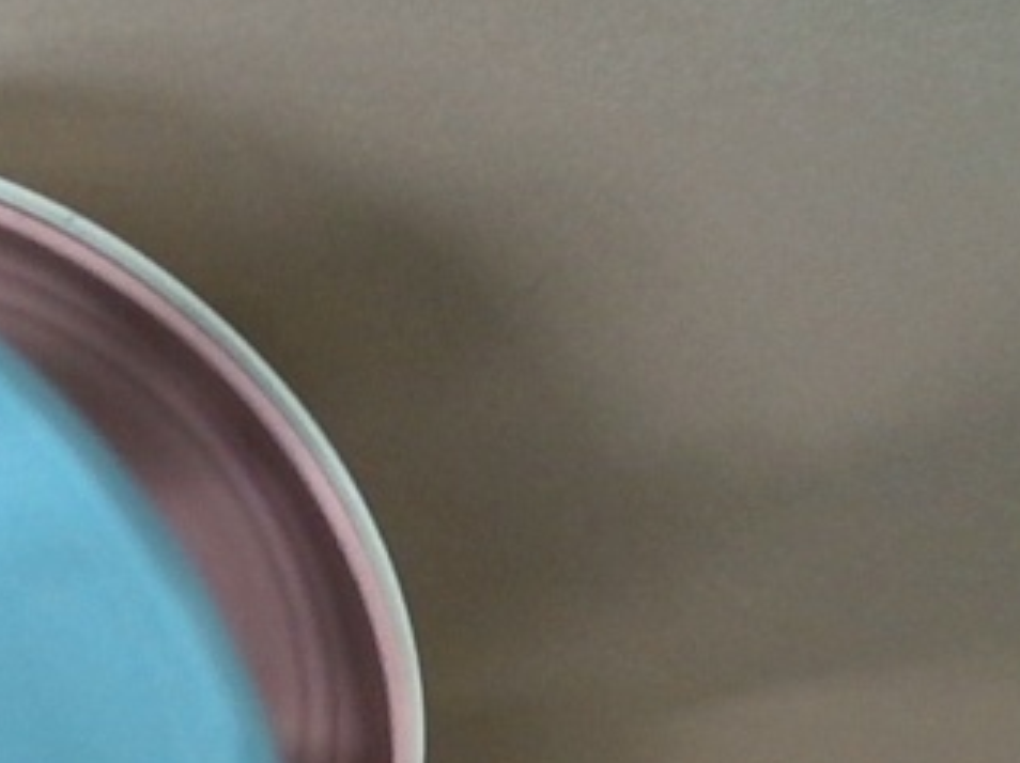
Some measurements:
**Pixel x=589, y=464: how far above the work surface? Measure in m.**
0.000 m

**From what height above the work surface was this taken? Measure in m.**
0.205 m

